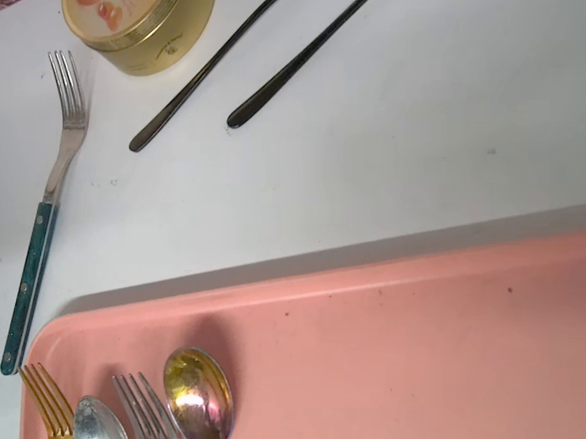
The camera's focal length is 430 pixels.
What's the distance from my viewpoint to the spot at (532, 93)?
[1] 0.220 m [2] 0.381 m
1
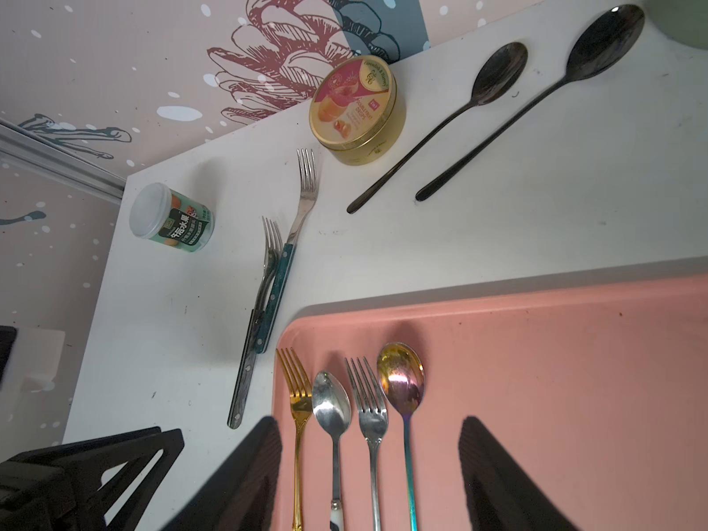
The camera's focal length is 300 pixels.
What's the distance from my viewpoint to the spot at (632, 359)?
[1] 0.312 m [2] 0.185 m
2
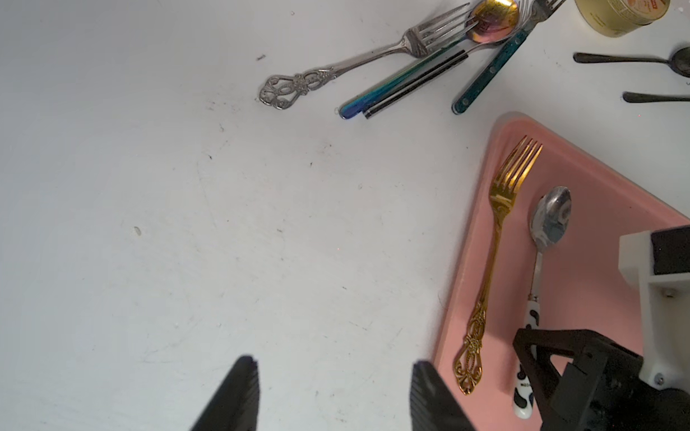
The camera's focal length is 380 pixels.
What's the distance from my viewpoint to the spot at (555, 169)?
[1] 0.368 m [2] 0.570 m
1
